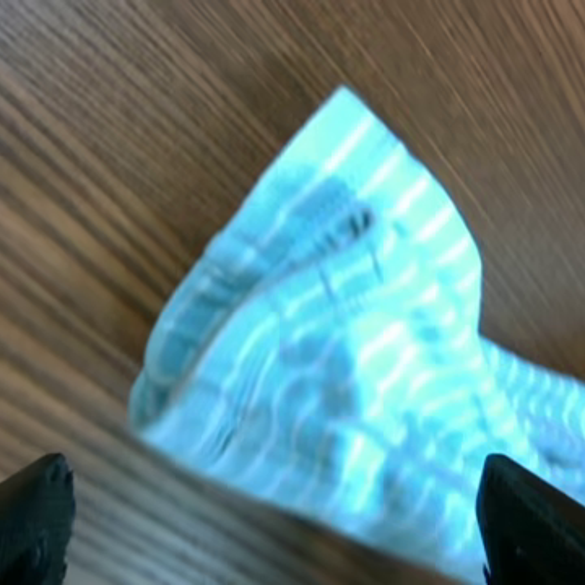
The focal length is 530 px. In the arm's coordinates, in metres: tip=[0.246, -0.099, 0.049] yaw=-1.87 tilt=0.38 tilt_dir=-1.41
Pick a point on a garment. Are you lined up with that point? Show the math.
Garment: pixel (329, 392)
Where the gripper would land: (227, 393)
Error right in the picture ≈ 0.029 m
Error up in the picture ≈ -0.006 m
Picture right, in the arm's axes = (cos(yaw), sin(yaw)) = (cos(-1.87), sin(-1.87)) = (-0.295, -0.956)
Picture up, in the arm's axes = (-sin(yaw), cos(yaw)) = (0.956, -0.295)
Move = error right · picture right + error up · picture up = 0.029 · (-0.295, -0.956) + (-0.006) · (0.956, -0.295) = (-0.014, -0.026) m
New position = tip + move = (0.246, -0.099) + (-0.014, -0.026) = (0.232, -0.125) m
Length of the move = √((-0.014)² + (-0.026)²) = 0.030 m
Lined up (within 0.02 m)? 0.030 ≥ 0.02, so no
